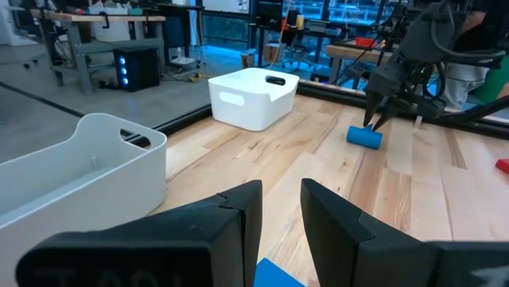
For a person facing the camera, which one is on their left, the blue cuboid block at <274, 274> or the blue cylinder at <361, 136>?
the blue cylinder
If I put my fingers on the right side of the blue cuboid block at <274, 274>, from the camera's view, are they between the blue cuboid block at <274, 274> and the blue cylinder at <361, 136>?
yes
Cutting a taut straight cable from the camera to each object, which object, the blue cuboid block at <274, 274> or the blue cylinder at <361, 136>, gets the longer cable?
the blue cylinder
